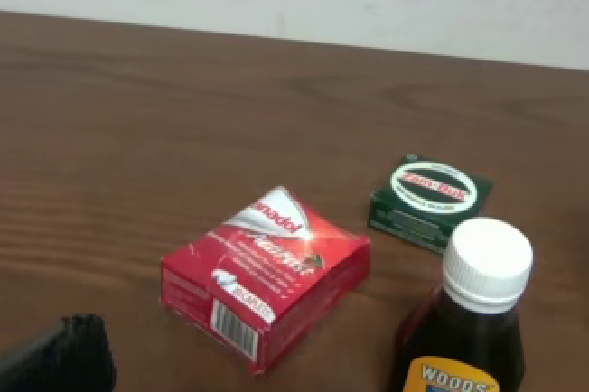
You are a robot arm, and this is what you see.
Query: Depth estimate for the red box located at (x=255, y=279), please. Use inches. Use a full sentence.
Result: Relative to the camera, the red box located at (x=255, y=279) sits at a depth of 11.1 inches.
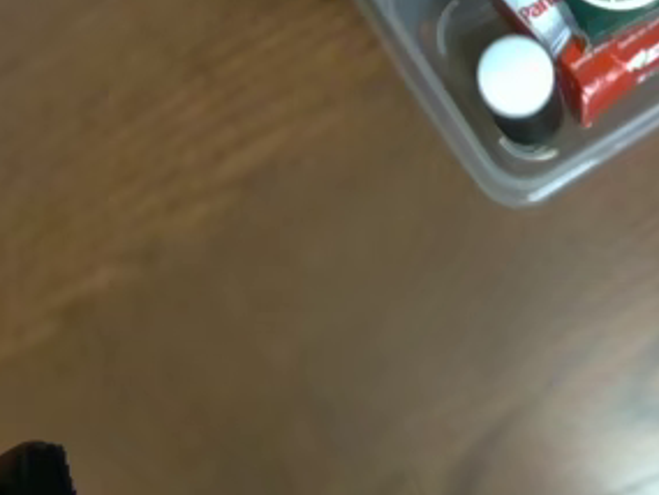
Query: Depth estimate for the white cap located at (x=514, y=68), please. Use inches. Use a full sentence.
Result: Relative to the camera, the white cap located at (x=514, y=68) sits at a depth of 11.5 inches.
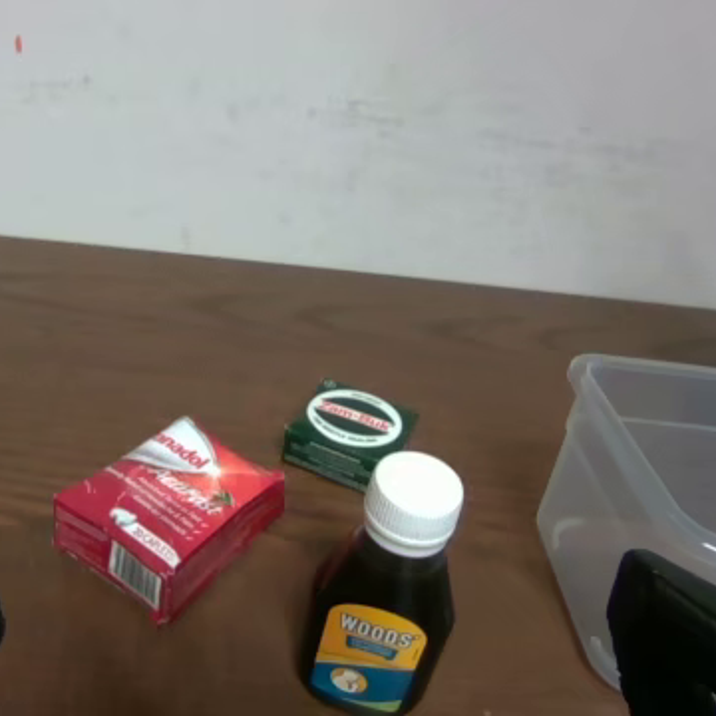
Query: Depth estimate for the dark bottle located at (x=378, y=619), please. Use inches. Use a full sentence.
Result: Relative to the camera, the dark bottle located at (x=378, y=619) sits at a depth of 8.7 inches.
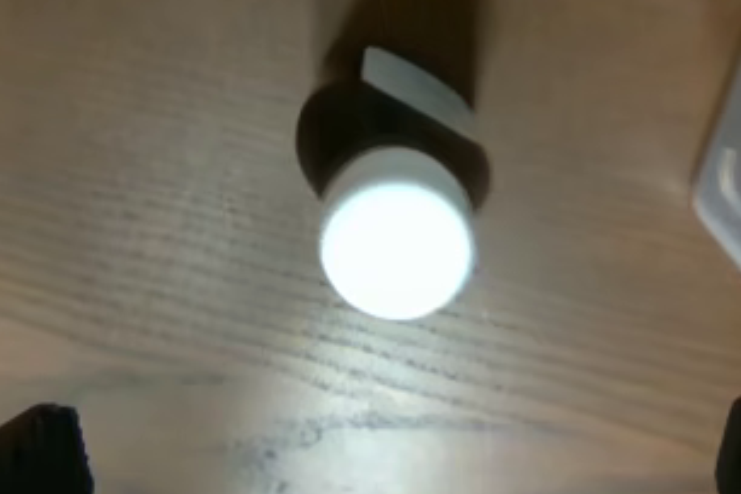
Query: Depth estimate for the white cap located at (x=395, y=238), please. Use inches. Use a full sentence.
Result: Relative to the camera, the white cap located at (x=395, y=238) sits at a depth of 5.8 inches.
